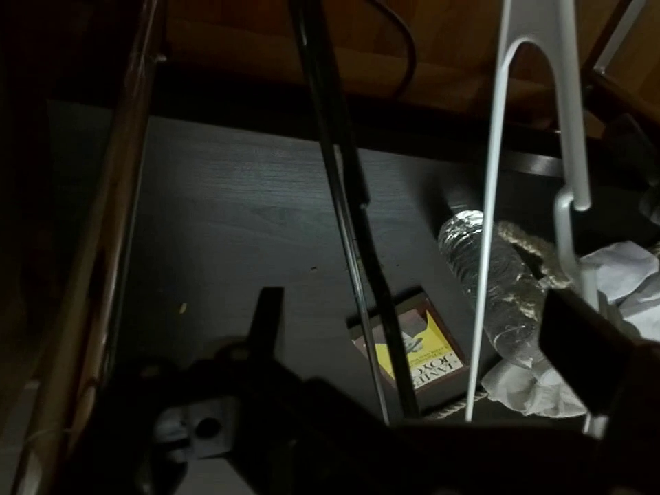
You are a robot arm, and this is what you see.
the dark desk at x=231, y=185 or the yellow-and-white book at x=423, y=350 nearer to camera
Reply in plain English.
Going with the dark desk.
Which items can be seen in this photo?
A book, a clear plastic bottle, a white hanger-like frame, rope and crumpled white material
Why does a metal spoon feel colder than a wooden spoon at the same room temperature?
Metal conducts heat away from the hand more quickly than wood does.
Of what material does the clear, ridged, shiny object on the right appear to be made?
Transparent plastic
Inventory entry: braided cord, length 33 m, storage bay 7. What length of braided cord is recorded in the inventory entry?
33 m
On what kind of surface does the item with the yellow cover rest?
The item with the yellow cover rests on a dark, flat surface.
